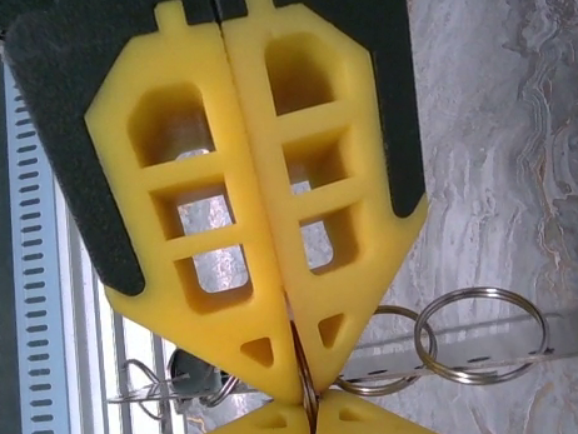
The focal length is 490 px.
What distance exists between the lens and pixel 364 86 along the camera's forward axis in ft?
0.23

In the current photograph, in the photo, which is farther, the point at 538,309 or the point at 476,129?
the point at 476,129

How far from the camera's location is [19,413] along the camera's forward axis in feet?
1.20

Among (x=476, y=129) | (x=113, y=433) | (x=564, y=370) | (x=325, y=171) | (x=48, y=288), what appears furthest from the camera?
(x=48, y=288)

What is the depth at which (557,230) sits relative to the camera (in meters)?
0.30

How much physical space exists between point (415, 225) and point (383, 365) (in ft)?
0.84

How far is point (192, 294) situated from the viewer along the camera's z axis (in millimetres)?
75

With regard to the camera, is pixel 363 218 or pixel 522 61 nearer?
pixel 363 218

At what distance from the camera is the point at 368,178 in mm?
73

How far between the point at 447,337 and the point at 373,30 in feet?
0.91

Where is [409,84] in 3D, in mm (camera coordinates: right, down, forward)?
(17, -19, 70)

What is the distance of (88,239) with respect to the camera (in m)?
0.07

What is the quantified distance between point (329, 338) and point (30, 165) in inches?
15.05

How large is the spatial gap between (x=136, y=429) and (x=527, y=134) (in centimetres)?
33.5

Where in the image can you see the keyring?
(305, 373)

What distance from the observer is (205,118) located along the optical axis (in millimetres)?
69

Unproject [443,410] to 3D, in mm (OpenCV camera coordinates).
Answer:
(98, 123, 302)

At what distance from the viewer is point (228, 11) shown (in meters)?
0.06
